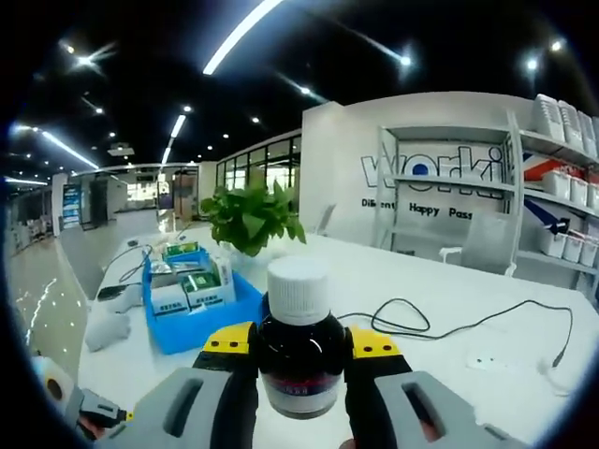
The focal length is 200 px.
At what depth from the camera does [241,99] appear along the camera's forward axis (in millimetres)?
2878

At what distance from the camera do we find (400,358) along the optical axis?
0.064 metres

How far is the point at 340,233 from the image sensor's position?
3.098m

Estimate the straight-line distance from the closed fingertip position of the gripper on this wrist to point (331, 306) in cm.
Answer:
35.0

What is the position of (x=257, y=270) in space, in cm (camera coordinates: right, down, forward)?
(-17.1, 13.7, 65.8)

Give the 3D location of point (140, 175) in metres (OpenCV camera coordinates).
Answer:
(-5.105, -1.708, 4.294)

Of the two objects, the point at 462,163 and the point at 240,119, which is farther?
the point at 240,119

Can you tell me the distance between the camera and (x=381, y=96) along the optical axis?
2253mm

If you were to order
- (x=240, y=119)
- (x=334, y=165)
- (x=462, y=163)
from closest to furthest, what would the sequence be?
1. (x=462, y=163)
2. (x=334, y=165)
3. (x=240, y=119)

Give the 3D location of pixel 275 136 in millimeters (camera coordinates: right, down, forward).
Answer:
(-842, -2510, 4772)

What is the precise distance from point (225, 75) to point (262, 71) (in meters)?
0.569

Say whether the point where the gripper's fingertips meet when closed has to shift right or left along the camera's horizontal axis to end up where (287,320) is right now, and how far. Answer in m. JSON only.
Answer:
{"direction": "left", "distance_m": 0.020}

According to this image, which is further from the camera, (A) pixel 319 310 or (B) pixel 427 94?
(B) pixel 427 94

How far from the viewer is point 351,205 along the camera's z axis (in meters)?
2.900

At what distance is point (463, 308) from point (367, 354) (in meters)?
0.513

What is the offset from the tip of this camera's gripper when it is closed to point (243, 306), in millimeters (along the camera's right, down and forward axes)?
(-126, 80, 199)

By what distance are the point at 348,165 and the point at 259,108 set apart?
2.162 metres

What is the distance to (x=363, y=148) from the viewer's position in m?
2.635

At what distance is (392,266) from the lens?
0.719 metres

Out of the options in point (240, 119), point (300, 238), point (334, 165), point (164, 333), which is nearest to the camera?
point (164, 333)

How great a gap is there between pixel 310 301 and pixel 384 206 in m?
2.647

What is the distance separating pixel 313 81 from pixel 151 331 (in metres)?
3.252

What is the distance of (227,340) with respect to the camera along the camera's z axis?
0.253ft

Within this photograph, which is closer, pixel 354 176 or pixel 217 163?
pixel 354 176

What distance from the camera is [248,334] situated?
8.4 cm

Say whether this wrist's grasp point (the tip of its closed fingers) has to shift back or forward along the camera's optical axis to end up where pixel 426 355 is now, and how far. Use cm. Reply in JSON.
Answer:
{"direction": "forward", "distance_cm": 12.7}

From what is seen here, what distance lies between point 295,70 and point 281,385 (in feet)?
10.086
